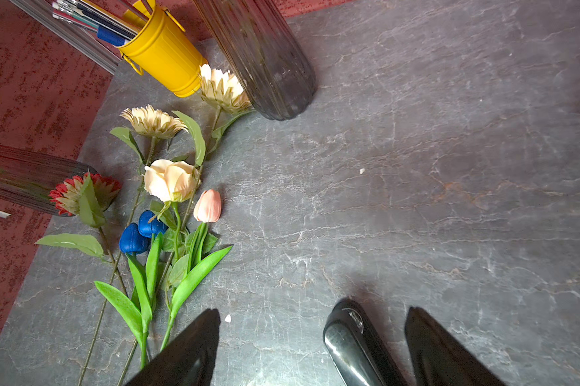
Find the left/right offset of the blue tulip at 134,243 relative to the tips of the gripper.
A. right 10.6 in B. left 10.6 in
B.
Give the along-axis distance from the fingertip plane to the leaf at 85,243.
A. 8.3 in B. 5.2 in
A.
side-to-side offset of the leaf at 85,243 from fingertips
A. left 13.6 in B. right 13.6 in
A.
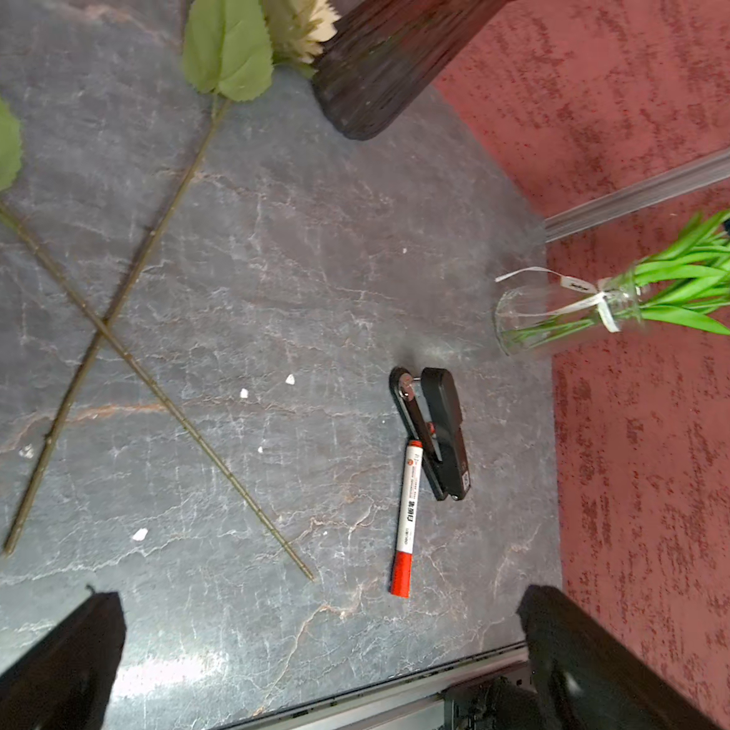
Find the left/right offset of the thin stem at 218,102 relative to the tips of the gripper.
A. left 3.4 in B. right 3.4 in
A.
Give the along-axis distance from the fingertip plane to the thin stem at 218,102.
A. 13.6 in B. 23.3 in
A.
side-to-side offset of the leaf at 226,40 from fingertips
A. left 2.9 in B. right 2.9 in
A.
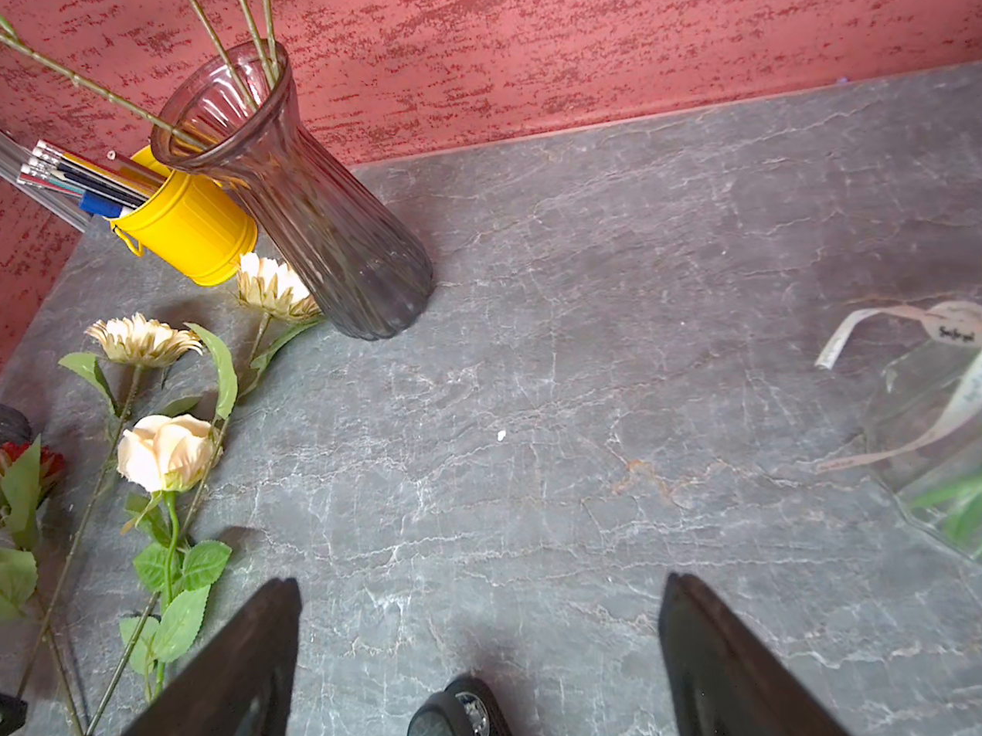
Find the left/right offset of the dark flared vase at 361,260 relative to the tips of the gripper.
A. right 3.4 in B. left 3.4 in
B.
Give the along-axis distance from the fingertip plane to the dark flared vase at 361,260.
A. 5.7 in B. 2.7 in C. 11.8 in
C.
